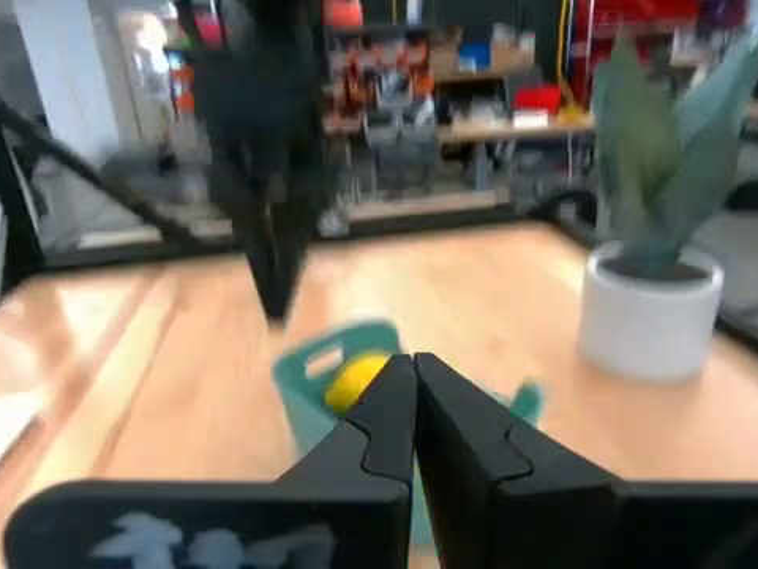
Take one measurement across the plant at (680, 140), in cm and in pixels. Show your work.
Actual span ≈ 9.0 cm
Opposite edges: (594, 112), (736, 159)
Span in pixels = √((736 − 594)² + (159 − 112)²) = 150 px
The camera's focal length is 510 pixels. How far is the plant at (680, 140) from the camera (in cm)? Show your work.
Distance from the camera = focal length × actual span ÷ span in pixels = 510 × 9.0 ÷ 150 = 30.6 cm
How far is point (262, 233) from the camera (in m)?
0.275
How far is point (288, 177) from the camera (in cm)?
26.6
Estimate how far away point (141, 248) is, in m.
0.695
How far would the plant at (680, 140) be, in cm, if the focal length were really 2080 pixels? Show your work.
Distance from the camera = focal length × actual span ÷ span in pixels = 2080 × 9.0 ÷ 150 = 124.8 cm
